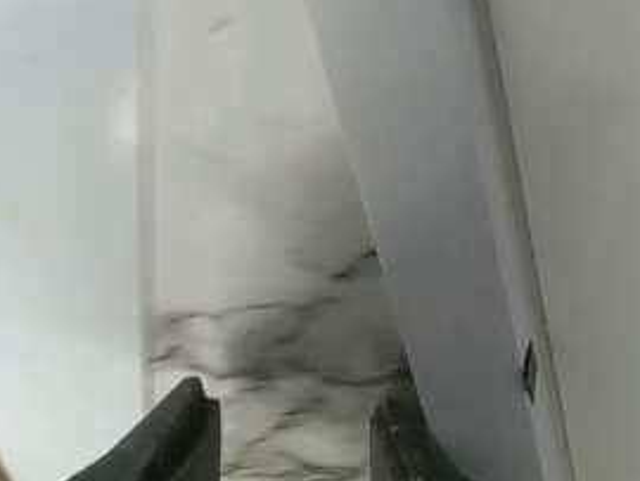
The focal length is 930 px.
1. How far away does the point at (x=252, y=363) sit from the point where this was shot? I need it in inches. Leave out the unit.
6.0
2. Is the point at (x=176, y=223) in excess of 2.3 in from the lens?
Yes.
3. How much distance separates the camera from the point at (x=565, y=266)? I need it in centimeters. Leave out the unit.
12.0
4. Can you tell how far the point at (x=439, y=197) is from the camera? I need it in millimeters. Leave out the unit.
111
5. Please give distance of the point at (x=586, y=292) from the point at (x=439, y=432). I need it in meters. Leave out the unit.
0.028
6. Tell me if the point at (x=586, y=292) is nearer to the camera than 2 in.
No.
